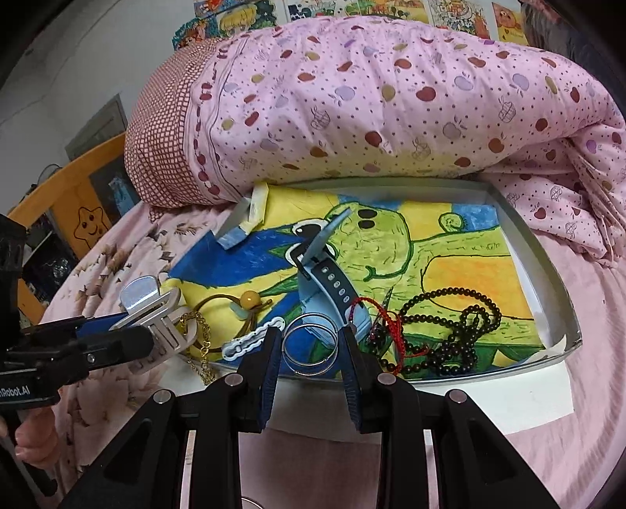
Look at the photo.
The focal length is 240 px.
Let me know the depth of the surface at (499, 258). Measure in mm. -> Approximately 197 mm.
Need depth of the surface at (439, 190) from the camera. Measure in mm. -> Approximately 268 mm.
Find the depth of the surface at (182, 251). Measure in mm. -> Approximately 314 mm.
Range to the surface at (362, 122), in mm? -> Approximately 195 mm.
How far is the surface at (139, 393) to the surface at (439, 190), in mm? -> Approximately 413 mm.
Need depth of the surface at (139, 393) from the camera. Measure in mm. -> Approximately 164 mm.
